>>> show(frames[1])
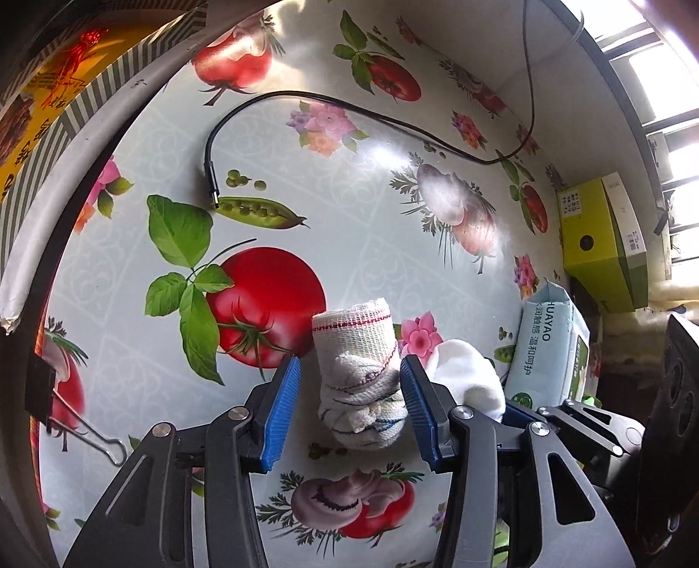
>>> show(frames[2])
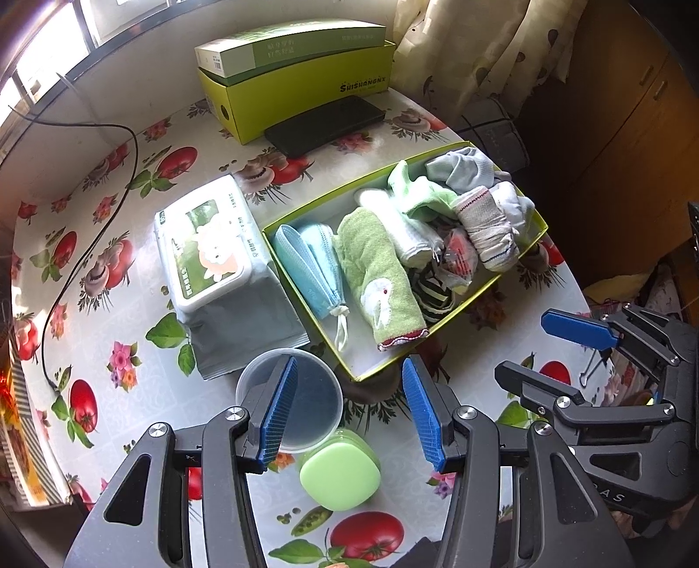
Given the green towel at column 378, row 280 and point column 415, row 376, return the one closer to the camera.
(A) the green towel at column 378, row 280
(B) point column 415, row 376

B

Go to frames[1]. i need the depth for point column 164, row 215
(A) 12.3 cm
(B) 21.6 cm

A

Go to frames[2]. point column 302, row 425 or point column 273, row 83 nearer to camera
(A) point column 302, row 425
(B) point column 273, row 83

A

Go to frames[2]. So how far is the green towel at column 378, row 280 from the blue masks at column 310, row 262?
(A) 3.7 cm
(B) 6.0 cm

B

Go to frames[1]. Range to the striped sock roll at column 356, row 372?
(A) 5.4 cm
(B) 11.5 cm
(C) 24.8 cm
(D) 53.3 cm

B

